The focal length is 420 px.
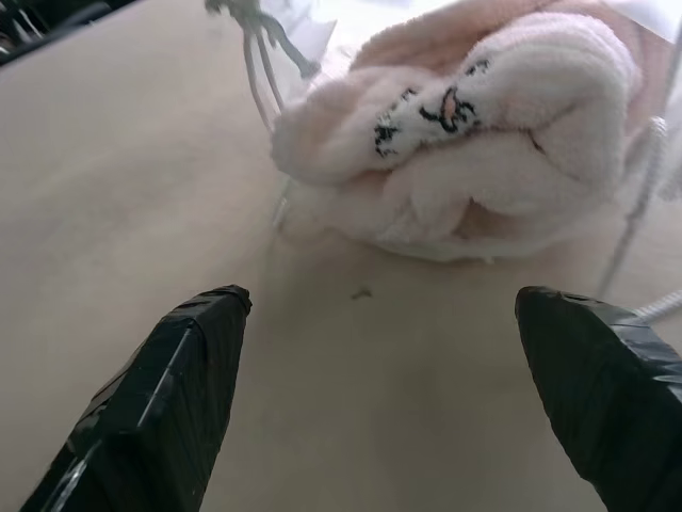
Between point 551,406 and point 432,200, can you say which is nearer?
point 551,406

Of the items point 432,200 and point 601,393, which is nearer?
point 601,393

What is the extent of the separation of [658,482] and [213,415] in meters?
0.071

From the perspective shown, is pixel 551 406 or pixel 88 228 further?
pixel 88 228

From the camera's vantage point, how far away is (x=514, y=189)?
0.118 metres

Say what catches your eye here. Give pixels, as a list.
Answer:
- towel (478, 138)

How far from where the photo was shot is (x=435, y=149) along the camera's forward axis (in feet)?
0.422

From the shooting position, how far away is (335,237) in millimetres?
186

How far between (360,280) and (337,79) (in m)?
0.074

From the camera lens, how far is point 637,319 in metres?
0.070

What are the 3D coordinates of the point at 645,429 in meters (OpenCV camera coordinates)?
(0.045, 0.025, 0.060)

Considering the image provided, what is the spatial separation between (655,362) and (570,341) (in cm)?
1.6

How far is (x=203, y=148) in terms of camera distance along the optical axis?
0.823ft

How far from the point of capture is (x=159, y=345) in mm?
66

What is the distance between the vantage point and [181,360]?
6.4cm

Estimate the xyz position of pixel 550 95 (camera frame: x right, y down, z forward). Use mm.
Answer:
(51, -39, 100)

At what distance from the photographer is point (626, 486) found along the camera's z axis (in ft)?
0.213

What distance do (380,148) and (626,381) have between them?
0.093 m
